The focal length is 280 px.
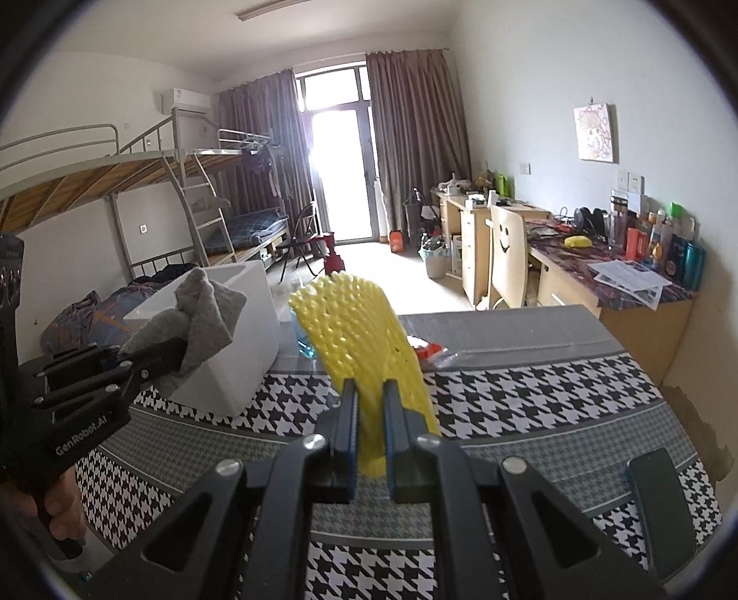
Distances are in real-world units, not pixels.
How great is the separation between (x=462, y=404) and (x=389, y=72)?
4015 mm

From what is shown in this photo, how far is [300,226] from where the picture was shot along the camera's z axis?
120.38 inches

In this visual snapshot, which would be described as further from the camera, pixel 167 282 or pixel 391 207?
pixel 391 207

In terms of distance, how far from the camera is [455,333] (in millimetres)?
462

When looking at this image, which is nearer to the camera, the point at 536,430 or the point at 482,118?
the point at 536,430

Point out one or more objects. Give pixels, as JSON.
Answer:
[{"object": "yellow foam net", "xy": [360, 323]}, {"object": "dark phone", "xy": [659, 507]}]

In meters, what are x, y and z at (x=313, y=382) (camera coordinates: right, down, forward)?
(-0.081, 0.098, 0.399)

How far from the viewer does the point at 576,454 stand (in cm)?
22.1

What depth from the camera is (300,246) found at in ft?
10.481

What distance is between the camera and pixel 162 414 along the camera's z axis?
1.134 feet

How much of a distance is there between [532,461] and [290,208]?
390.5 centimetres

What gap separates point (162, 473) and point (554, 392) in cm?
52.8

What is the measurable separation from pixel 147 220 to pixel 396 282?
2683mm

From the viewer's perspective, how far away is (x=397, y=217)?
11.652 ft

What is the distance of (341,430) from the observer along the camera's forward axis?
8.3 centimetres

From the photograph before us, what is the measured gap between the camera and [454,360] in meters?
0.402

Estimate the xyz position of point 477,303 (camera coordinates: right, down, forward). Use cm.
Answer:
(76.6, -7.7, 191.7)

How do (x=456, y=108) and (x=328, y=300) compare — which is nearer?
(x=328, y=300)
